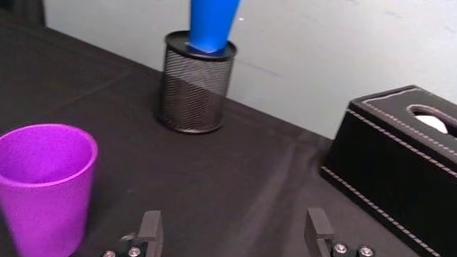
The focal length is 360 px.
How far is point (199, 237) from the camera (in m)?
0.29
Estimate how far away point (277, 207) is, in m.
0.33
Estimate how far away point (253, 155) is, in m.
0.40
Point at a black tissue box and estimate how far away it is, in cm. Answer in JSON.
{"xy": [425, 181], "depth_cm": 29.6}
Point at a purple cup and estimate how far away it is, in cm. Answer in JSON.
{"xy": [40, 165], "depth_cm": 25.7}
